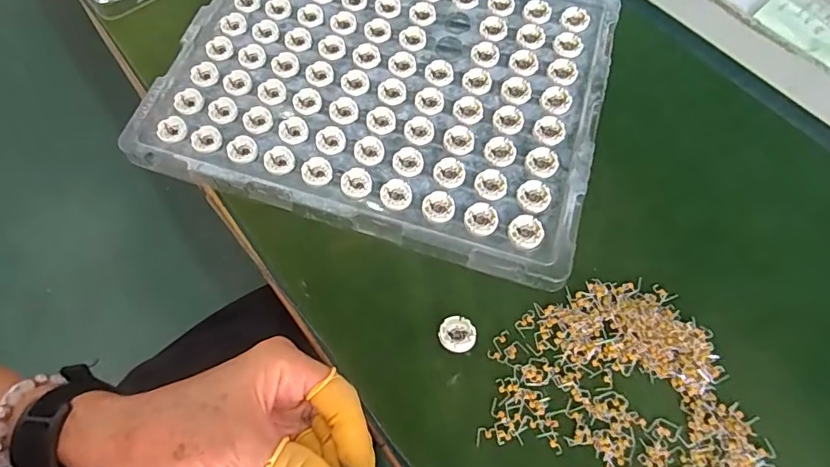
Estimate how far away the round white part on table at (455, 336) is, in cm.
31.5
